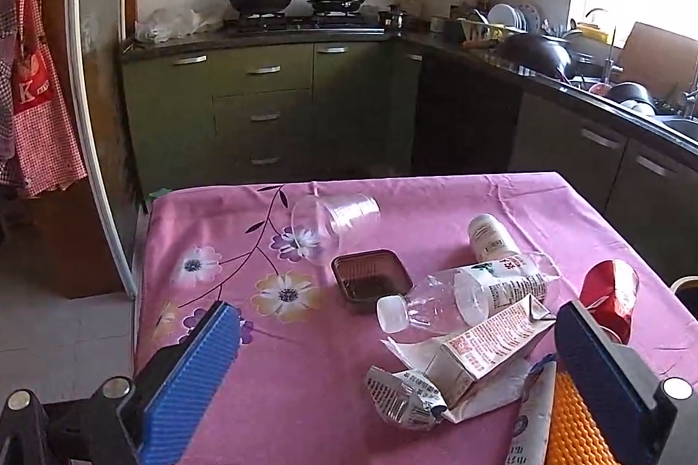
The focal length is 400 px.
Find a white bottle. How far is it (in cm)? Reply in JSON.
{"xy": [490, 239], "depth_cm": 42.1}
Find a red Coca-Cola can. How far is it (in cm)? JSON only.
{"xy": [611, 282], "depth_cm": 33.0}
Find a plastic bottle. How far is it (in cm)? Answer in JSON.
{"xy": [454, 300], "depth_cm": 37.5}
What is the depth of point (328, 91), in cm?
179.5
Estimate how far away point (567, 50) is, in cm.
143.4
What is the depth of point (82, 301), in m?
1.109
